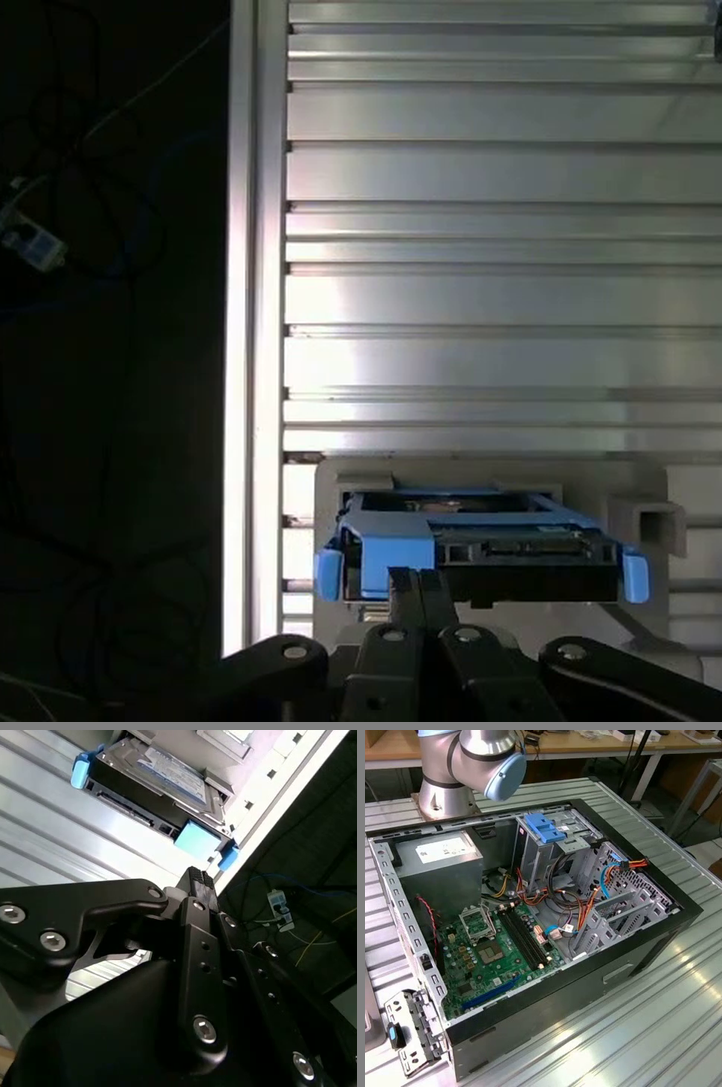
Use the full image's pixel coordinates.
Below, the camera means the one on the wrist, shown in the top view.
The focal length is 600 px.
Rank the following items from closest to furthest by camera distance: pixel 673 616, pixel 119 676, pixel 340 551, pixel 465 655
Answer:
pixel 465 655, pixel 340 551, pixel 673 616, pixel 119 676

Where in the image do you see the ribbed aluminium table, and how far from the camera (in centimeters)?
(499, 228), 37.9 centimeters

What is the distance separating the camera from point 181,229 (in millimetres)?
1242

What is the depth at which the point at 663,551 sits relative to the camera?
35.9 centimetres

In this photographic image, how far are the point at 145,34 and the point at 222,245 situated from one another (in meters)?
0.484

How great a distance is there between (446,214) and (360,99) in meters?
0.093

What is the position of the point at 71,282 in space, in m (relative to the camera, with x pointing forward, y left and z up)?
(1.235, 0.595, 0.162)

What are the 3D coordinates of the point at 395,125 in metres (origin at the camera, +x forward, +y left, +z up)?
(0.385, -0.023, 0.152)

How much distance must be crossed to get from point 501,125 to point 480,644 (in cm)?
35.1

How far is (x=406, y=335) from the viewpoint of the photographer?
37.6cm

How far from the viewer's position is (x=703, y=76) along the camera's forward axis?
0.382 m

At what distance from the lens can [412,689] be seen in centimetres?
8.9

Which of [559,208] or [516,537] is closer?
[516,537]

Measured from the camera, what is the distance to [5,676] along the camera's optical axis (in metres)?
1.201

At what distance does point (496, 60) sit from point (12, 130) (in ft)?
3.989

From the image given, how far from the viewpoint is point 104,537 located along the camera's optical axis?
1.205 m

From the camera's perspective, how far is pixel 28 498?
1.210m

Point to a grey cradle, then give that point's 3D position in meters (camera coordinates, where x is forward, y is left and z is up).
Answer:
[641,519], at (0.347, -0.168, -0.095)

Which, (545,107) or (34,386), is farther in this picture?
(34,386)
